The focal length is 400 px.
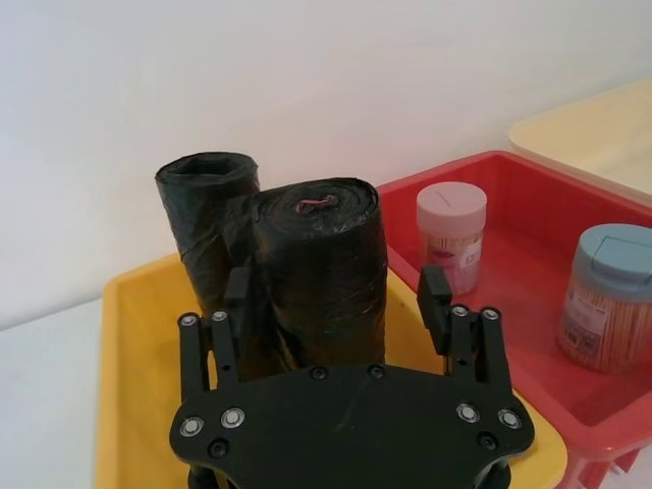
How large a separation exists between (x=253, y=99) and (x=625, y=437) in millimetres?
338

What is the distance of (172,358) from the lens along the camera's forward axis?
30.0cm

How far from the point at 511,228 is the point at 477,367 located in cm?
26.2

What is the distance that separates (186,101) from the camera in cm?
33.7

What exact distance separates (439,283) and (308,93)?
0.878ft

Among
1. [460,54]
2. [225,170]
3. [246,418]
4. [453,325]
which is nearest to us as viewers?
[246,418]

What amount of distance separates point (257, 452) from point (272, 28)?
1.071ft

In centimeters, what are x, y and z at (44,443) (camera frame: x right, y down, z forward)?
(-18.4, 13.4, 25.9)

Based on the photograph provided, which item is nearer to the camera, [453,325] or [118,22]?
[453,325]

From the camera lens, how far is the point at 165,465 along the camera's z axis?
0.685 feet

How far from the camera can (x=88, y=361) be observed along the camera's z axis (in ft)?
1.031

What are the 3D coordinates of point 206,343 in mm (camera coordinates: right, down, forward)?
(-45, 39, 148)

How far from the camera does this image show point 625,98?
1.418ft

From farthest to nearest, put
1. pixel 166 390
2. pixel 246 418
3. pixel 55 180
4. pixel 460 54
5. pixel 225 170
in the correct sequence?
1. pixel 460 54
2. pixel 55 180
3. pixel 166 390
4. pixel 225 170
5. pixel 246 418

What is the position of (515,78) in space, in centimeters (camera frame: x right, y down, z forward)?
(20.9, -17.7, 44.1)

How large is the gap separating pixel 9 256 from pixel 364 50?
14.14 inches

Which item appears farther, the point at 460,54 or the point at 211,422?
the point at 460,54

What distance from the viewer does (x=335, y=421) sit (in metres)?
0.100

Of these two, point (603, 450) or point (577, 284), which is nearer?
point (603, 450)

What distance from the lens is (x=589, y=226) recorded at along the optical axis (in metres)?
0.294

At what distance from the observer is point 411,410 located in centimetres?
10.3

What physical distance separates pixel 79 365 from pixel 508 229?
38.1 centimetres

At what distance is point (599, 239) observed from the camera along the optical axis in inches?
8.76
